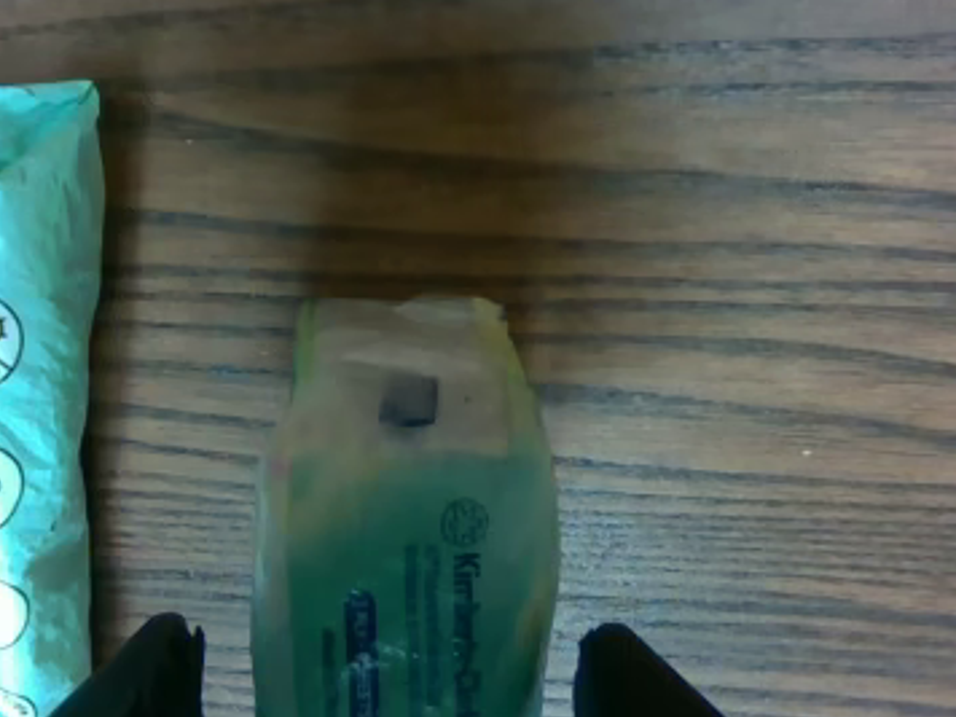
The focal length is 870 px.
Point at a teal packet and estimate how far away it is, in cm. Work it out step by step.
Position in the image: (406, 530)
Edge pixels: (256, 566), (557, 566)
Size in the image = 557 - 256 = 301 px
True size ≈ 2.6 cm
Depth = focal length * true size / size in the image = 870 * 2.6 / 301 = 7.5 cm
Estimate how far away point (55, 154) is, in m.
0.10
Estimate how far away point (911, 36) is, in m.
0.10
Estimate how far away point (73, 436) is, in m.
0.11
